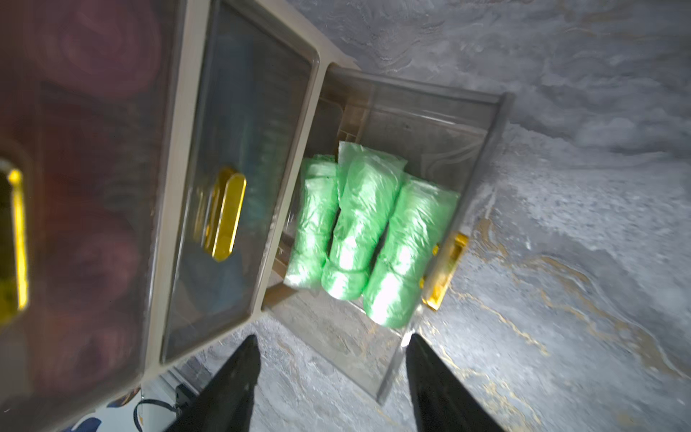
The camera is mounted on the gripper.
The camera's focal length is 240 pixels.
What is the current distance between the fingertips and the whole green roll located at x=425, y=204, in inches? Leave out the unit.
4.0
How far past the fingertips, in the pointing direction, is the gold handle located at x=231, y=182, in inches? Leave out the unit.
2.1
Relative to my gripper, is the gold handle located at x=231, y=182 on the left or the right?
left
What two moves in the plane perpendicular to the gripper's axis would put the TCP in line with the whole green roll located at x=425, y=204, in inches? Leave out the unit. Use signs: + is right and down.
[2.3, -0.8]
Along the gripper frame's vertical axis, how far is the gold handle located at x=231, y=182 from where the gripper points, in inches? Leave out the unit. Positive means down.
-1.8
